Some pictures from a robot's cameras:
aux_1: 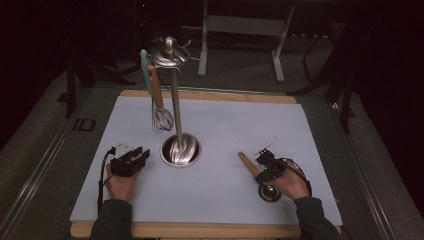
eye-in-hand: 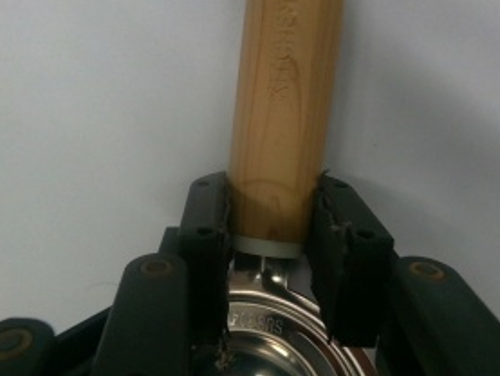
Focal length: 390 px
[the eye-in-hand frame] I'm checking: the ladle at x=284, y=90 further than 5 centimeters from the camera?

Yes

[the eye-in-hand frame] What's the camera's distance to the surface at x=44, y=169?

Somewhere near 11.5 centimeters.

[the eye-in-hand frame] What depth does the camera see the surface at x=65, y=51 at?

11.1 centimeters.

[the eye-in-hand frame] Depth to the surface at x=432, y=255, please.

Depth: 11.5 centimeters.

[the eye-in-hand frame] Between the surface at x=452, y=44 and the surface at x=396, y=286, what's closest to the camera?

It looks like the surface at x=396, y=286 is nearer.

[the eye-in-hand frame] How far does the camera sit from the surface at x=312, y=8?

Estimated at 8.1 centimeters.

